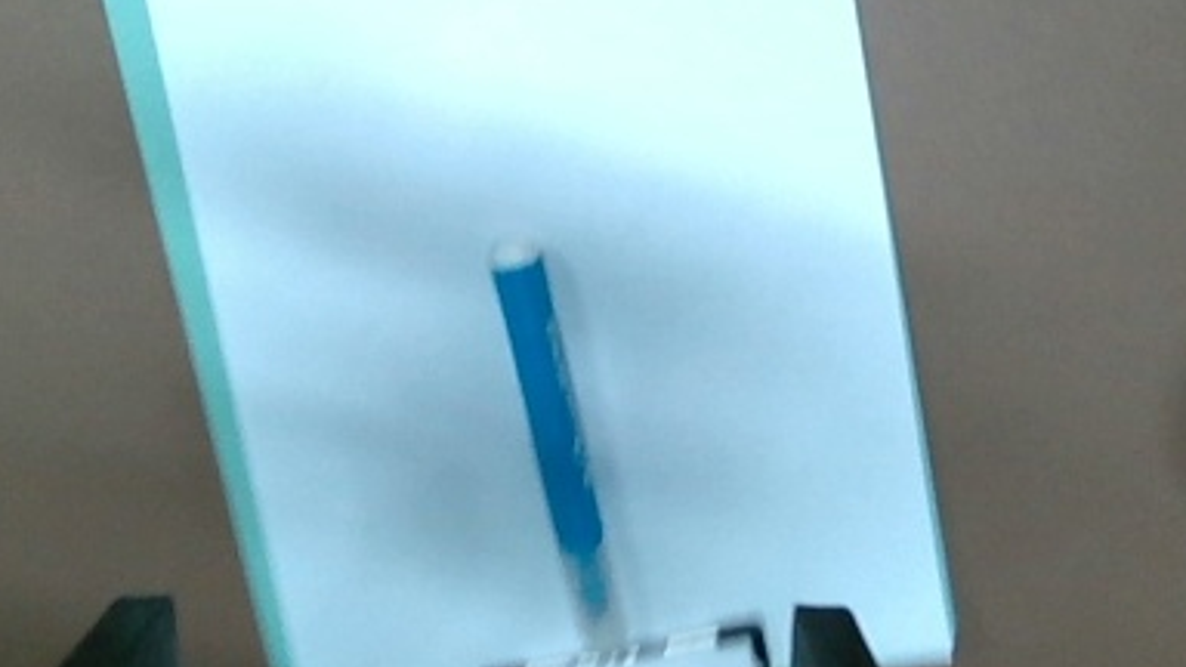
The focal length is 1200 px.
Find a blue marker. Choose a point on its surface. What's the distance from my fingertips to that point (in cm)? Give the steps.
Where the fingertips would meet: at (493, 647), depth ≈ 16.4 cm
Blue marker: at (520, 276), depth ≈ 36.5 cm
Forward = object depth − fingertip depth = 36.5 − 16.4 = 20.1 cm
Right of the fingertips ≈ -0.5 cm
Down from the fingertips ≈ -4.0 cm
Straight-line distance = √(forward² + right² + down²) = √(20.1² + (-0.5)² + (-4.0)²) = 20.5 cm
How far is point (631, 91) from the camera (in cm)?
36.6
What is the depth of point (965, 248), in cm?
37.6
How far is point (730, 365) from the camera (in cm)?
37.8
